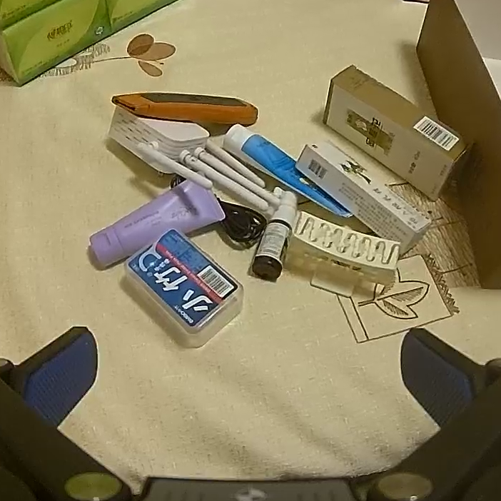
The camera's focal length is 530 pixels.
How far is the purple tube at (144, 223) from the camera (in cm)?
44.7
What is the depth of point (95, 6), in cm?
58.1
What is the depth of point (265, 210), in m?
0.454
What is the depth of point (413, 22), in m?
0.677
